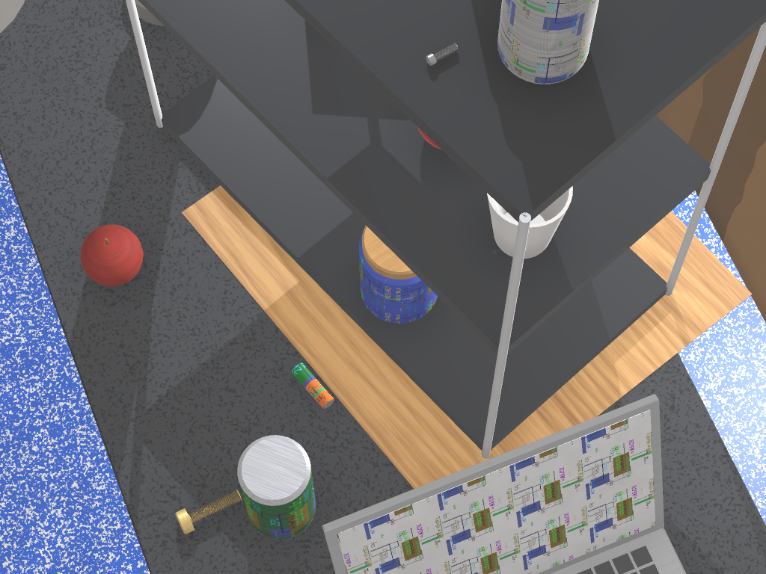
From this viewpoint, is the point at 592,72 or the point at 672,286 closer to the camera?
the point at 592,72

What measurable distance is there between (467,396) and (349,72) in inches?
13.76

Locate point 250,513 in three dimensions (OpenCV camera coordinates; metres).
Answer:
(-0.123, 0.210, 1.607)

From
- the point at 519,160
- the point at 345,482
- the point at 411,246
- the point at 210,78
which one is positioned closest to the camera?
the point at 519,160

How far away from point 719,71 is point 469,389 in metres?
0.747

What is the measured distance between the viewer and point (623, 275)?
1.741 m

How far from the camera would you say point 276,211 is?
5.808 ft

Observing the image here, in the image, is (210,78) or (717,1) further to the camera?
(210,78)

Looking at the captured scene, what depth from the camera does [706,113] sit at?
233.0 cm

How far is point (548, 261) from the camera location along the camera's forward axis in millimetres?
1468

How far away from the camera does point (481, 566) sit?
157.3 centimetres

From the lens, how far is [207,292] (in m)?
1.753

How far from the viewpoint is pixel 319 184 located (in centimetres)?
178.2

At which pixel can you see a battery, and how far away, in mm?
(313,386), 1697 mm

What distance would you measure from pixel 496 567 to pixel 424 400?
199 millimetres

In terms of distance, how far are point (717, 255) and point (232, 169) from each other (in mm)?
905

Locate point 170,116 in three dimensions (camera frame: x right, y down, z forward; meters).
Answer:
(-0.223, -0.179, 1.815)

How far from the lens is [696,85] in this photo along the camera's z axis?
2.331m
